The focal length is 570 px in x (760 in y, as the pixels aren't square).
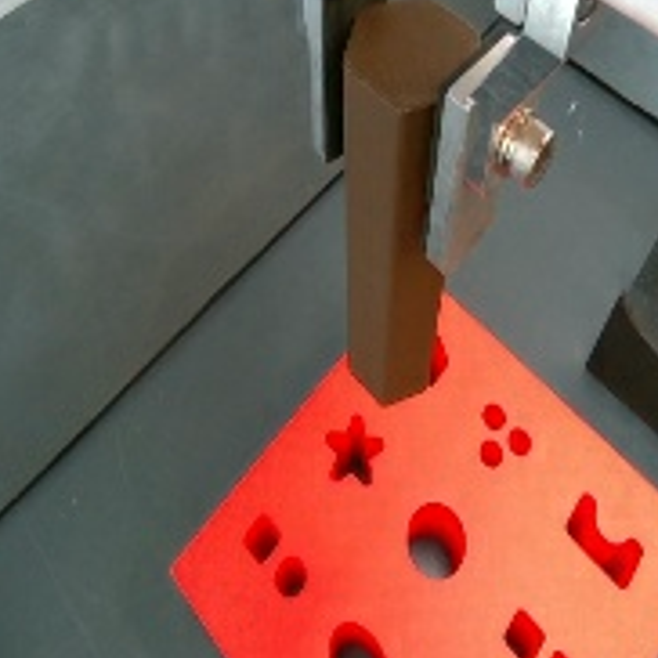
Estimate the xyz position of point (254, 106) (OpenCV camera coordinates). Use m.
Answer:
(-0.063, -0.142, 0.480)

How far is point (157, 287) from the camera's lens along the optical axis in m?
0.45

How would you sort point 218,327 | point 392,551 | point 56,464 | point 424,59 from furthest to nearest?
point 218,327 → point 56,464 → point 392,551 → point 424,59

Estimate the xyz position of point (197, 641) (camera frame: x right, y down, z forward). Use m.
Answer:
(-0.085, 0.151, 0.376)

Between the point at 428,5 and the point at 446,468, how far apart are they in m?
0.26

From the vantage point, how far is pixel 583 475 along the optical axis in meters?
0.35

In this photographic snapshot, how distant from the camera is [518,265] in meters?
0.48

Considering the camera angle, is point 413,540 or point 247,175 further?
point 247,175

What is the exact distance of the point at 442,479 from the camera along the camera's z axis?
359mm

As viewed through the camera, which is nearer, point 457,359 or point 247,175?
point 457,359

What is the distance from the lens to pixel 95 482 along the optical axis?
0.42 m

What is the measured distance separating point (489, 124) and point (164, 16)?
390 mm

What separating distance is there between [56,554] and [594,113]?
1.839 feet

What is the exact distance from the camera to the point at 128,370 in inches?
17.62

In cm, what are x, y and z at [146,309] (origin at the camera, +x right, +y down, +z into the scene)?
(-14.2, -1.2, 45.0)

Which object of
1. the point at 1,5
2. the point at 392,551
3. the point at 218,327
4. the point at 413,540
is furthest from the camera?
the point at 1,5

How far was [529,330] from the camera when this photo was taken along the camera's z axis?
458mm

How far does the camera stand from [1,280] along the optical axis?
38.8cm

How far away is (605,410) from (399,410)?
0.566 feet

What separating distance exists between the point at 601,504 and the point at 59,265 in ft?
1.26

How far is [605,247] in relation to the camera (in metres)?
0.49

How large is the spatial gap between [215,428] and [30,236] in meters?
0.16

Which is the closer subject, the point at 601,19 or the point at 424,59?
the point at 424,59
